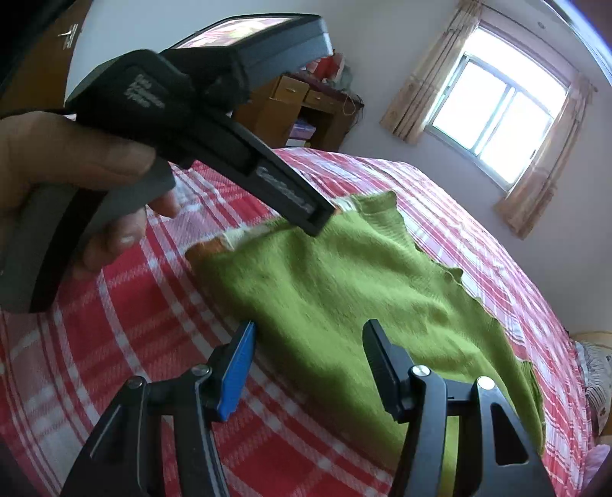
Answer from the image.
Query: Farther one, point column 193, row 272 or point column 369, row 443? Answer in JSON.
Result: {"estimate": "point column 193, row 272"}
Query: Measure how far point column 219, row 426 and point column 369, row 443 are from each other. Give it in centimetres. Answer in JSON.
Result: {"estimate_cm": 8.0}
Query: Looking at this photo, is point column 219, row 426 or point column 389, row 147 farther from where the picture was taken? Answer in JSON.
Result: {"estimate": "point column 389, row 147"}
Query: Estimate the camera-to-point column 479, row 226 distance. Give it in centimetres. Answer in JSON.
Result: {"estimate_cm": 90.3}
